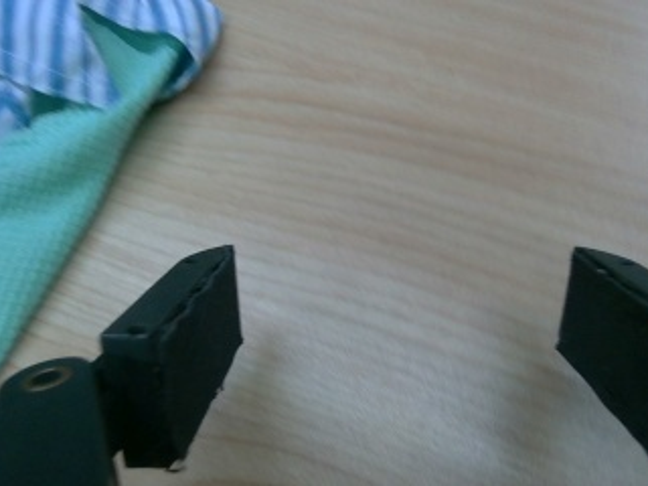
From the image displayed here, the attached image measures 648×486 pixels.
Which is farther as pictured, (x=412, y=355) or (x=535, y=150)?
(x=535, y=150)

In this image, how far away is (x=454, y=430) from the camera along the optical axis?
98 mm

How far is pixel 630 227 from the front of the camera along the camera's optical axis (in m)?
0.120

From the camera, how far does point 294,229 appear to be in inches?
5.05

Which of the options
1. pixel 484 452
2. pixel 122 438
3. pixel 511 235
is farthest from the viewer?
pixel 511 235

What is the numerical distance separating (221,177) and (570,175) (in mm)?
108

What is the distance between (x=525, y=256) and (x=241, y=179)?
8.7 cm

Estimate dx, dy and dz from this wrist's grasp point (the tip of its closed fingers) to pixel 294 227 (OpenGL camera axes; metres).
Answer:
(-0.027, 0.011, -0.017)

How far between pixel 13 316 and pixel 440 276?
0.112 m

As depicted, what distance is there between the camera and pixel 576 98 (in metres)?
0.146

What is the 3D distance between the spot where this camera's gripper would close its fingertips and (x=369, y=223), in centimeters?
2.1

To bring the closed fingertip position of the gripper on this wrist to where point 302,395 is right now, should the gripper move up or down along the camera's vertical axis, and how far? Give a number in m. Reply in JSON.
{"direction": "down", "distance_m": 0.030}

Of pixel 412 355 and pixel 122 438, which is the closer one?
pixel 122 438

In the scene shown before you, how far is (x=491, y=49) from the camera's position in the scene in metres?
0.161

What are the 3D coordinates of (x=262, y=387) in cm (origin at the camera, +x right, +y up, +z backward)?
(-1.4, -3.4, -10.6)

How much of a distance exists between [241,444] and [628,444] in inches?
3.44

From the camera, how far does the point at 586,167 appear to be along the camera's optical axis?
0.131m

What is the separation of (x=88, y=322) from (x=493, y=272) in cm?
10.7

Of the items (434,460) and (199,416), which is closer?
(199,416)

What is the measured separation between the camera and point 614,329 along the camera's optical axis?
71 mm

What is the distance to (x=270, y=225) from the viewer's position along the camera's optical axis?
12.9 centimetres

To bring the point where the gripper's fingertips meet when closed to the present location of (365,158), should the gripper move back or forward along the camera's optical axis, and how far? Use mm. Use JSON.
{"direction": "forward", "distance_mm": 28}

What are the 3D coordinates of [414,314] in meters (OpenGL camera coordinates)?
(0.023, -0.019, -0.112)

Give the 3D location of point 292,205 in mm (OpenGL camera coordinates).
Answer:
(-9, 11, -133)

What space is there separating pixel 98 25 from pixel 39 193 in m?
0.062

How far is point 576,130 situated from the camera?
13.9 centimetres

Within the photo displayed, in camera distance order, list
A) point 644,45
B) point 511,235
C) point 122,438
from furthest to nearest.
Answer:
point 644,45 > point 511,235 > point 122,438
